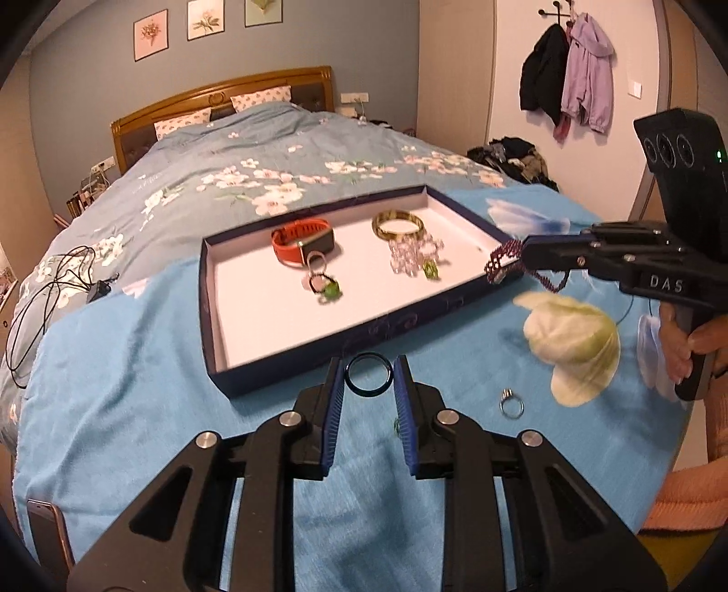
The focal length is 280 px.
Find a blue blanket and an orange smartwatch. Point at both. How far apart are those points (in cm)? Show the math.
Blue blanket: at (580, 354), depth ≈ 18.9 cm
Orange smartwatch: at (289, 235), depth ≈ 30.4 cm
Offset in the image plane ≈ 29.9 cm
Depth offset = 30.4 - 18.9 = 11.5 cm
Total distance = sqrt(offset in the image plane^2 + depth offset^2) = sqrt(29.9^2 + 11.5^2) = 32.0 cm
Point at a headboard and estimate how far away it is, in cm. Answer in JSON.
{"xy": [312, 91], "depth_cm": 172.0}
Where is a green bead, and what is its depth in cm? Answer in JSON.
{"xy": [431, 268], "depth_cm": 26.0}
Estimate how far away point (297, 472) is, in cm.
6.4
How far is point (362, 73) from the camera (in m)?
1.848
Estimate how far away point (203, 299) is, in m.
0.202
